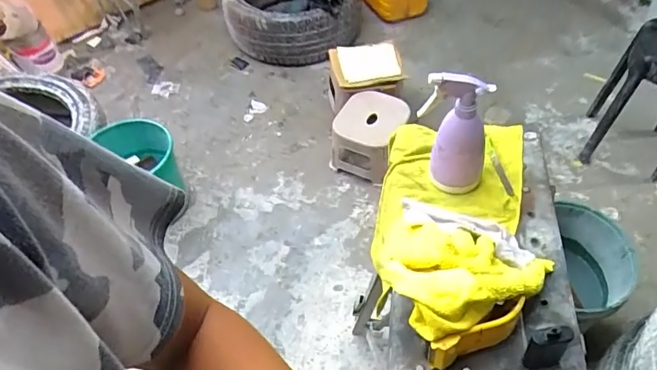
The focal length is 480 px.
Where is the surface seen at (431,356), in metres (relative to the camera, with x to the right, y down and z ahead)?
(0.129, 0.216, 0.588)

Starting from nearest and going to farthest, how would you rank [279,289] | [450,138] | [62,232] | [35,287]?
1. [35,287]
2. [62,232]
3. [450,138]
4. [279,289]

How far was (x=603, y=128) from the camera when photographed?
155.1cm

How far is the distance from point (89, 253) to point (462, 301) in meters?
0.419

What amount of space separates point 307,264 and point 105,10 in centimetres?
133.0

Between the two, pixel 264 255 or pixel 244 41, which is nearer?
pixel 264 255

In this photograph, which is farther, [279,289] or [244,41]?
[244,41]

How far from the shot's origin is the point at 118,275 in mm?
256

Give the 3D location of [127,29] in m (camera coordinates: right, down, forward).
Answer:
(-0.779, -0.603, 1.960)

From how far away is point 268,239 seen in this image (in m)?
1.514

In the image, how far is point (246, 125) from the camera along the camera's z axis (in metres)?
1.829

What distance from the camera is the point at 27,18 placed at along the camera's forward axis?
185.2cm

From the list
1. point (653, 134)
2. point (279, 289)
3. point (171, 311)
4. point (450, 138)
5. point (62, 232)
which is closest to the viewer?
point (62, 232)

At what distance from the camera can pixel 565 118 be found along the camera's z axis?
1.723 m

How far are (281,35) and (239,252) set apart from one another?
816mm

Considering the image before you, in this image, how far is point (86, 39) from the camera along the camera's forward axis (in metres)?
2.093

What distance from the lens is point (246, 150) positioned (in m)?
1.700

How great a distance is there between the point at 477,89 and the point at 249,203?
1063 mm

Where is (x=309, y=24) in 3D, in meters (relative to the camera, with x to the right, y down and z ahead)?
(-0.066, -0.592, 1.815)

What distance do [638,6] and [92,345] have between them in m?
2.721

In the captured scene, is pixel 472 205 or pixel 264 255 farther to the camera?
pixel 264 255

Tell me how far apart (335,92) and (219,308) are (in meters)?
1.353

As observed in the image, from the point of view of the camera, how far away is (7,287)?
0.622 feet
